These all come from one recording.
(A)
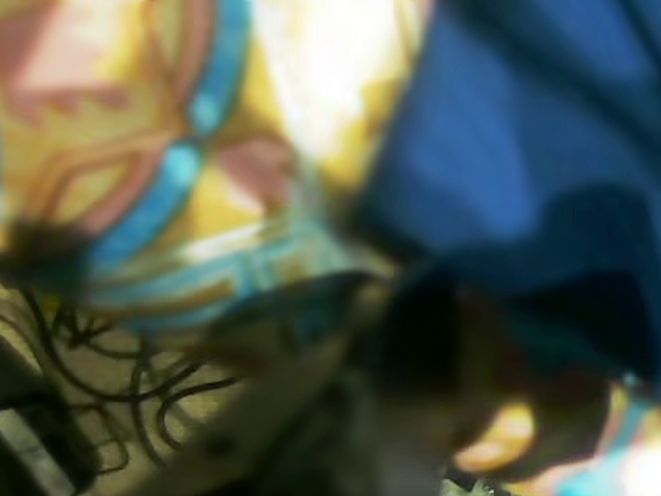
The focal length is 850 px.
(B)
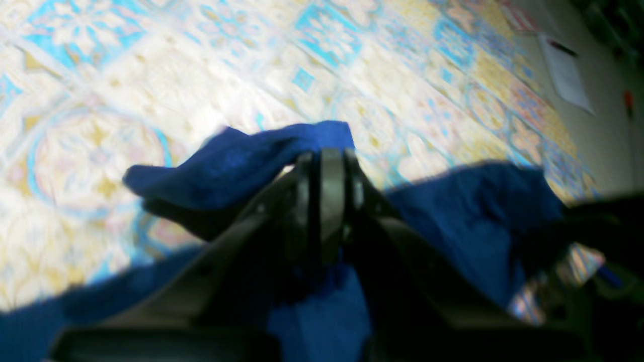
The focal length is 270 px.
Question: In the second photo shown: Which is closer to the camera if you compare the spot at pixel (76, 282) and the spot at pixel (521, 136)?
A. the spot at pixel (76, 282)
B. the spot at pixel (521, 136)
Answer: A

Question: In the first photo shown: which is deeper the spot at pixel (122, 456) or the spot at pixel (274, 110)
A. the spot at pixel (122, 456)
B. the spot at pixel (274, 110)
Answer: A

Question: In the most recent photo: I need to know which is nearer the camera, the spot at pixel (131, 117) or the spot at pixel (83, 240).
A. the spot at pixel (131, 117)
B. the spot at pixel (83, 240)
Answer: B

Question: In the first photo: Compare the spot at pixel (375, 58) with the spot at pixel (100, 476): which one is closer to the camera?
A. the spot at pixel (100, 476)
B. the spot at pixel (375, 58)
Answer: B

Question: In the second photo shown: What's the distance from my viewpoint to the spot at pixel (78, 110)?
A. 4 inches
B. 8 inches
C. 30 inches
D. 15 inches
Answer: B

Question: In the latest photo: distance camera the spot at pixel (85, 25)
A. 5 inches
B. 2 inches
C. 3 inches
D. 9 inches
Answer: D

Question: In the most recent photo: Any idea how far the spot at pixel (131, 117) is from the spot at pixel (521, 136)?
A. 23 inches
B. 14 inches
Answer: A

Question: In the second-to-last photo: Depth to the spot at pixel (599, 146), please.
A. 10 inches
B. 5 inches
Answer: B

